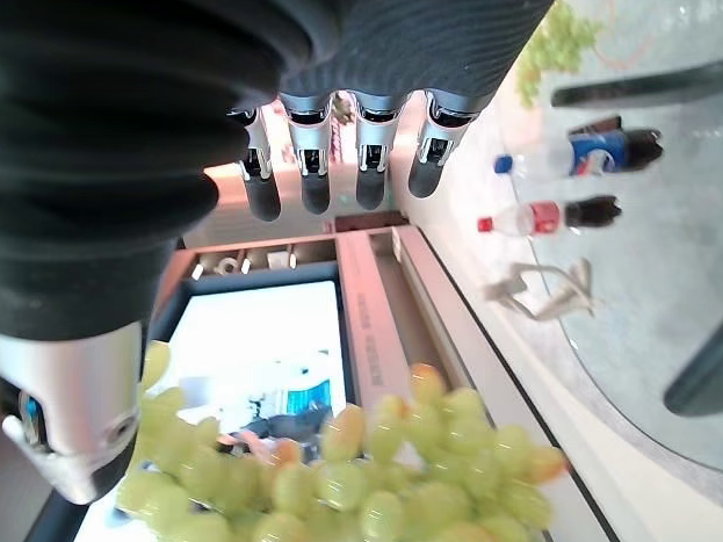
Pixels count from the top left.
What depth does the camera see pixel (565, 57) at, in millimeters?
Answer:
roughly 694 millimeters
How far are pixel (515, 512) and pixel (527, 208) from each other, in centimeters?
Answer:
roughly 55.0 centimeters
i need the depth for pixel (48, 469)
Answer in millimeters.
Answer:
roughly 75 millimeters
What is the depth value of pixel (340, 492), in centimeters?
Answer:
roughly 15.9 centimeters
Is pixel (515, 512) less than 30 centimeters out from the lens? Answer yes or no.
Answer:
yes
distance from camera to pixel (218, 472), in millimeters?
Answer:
roughly 172 millimeters
